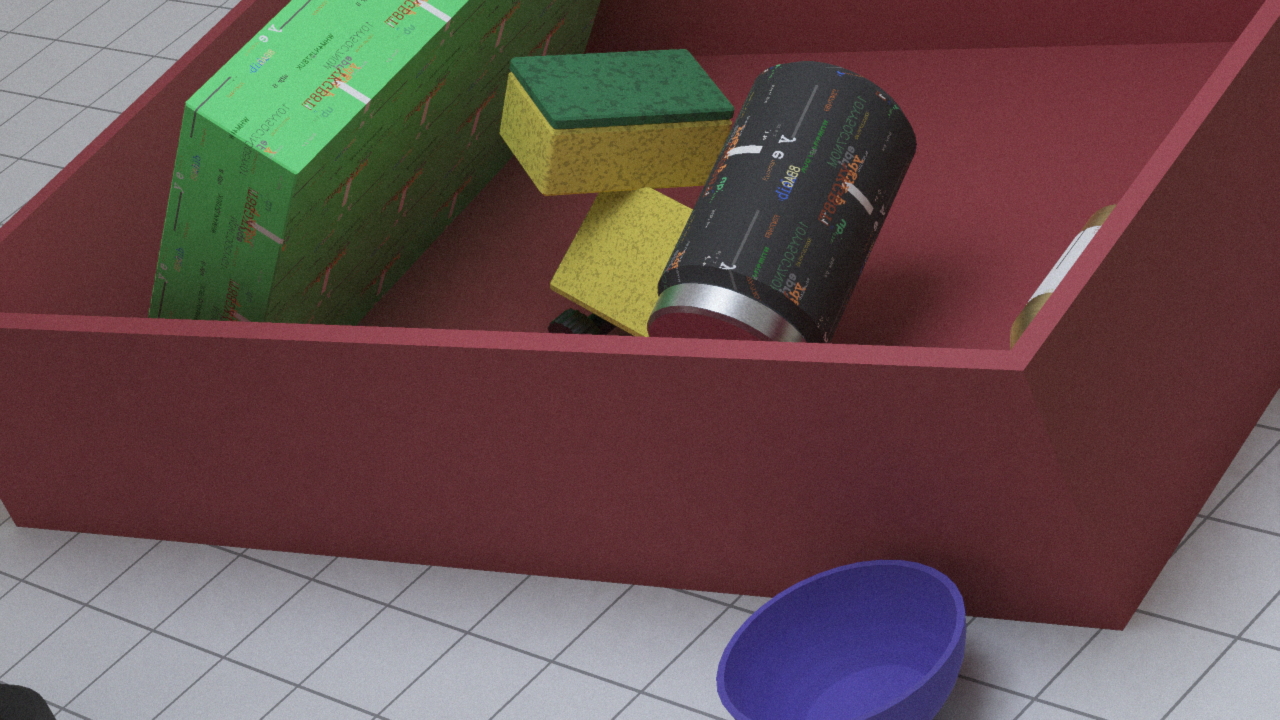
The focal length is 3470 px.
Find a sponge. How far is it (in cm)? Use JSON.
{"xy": [614, 121], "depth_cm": 148.7}
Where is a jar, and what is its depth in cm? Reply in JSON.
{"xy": [787, 210], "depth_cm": 139.7}
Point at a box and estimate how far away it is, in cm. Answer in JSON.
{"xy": [342, 152], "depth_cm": 149.0}
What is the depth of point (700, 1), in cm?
174.6
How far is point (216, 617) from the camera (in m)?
1.504
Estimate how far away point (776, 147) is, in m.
1.412
